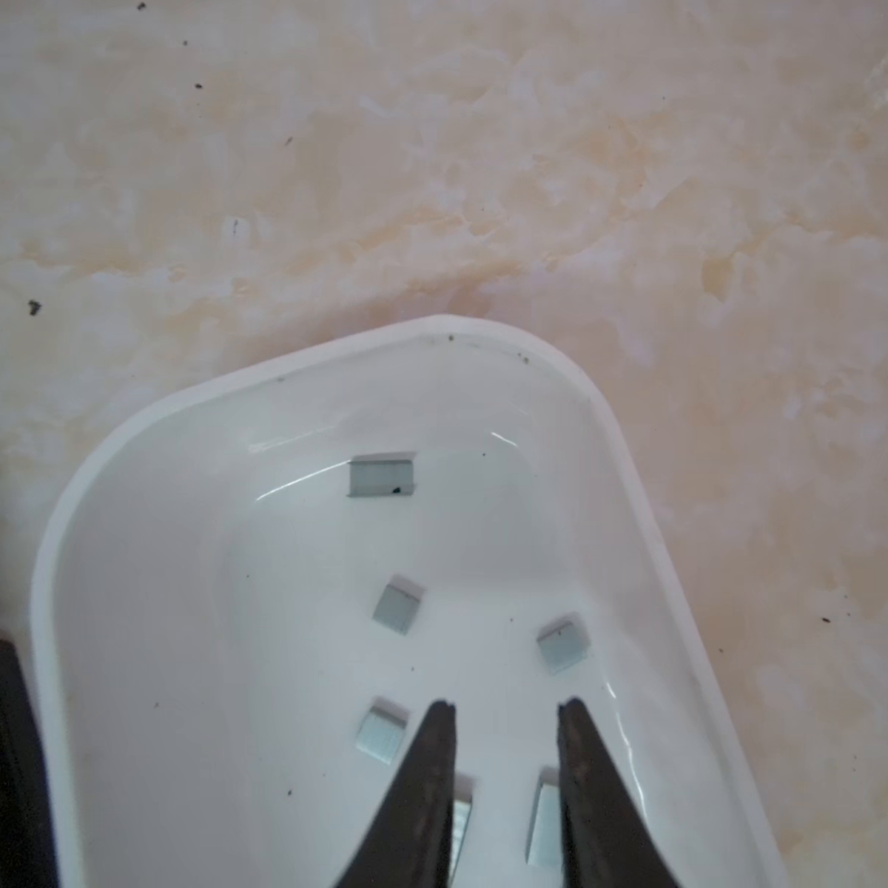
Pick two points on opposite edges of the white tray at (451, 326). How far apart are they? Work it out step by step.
Actual size ~ 17.1 cm
Opposite edges: (29, 601), (686, 601)
Size in pixels = 686 - 29 = 657 px
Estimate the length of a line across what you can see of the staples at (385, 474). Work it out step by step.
Actual size ~ 2.5 cm
Opposite edges: (349, 476), (414, 474)
Size in pixels = sqrt((414 - 349)**2 + (476 - 474)**2) = 65 px
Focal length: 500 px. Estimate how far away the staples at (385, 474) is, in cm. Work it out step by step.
Depth = focal length * actual size / size in pixels = 500 * 2.5 / 65 = 19.2 cm
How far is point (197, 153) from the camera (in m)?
0.23
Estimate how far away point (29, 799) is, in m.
0.17
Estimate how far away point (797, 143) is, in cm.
25.3
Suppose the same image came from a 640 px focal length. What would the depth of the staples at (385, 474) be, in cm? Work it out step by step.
Depth = focal length * actual size / size in pixels = 640 * 2.5 / 65 = 24.6 cm
